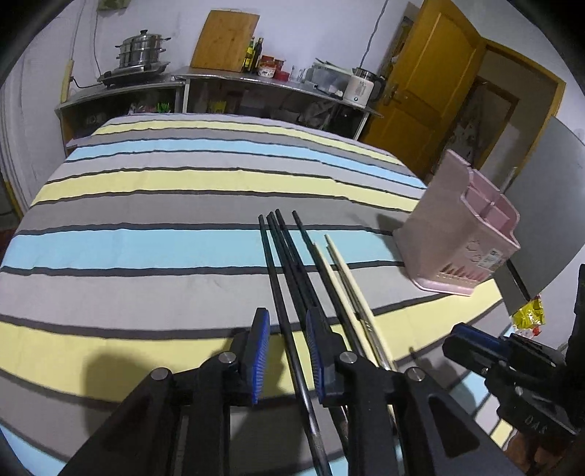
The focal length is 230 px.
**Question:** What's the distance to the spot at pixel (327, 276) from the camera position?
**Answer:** 0.199 metres

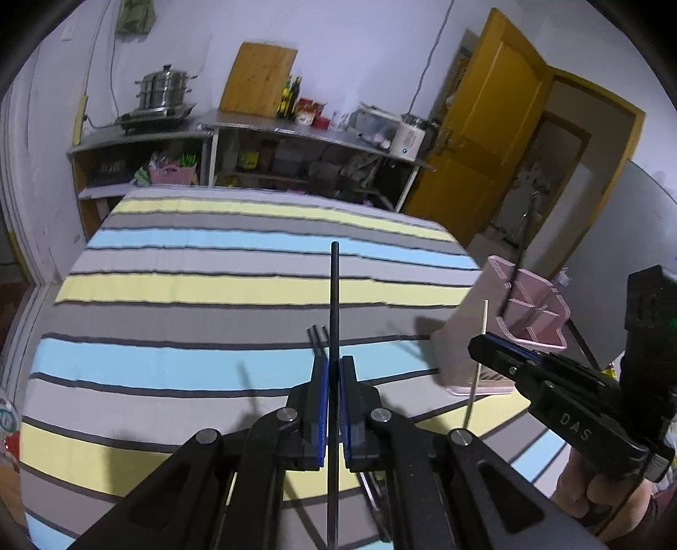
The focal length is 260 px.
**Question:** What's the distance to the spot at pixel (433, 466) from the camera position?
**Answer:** 0.063 metres

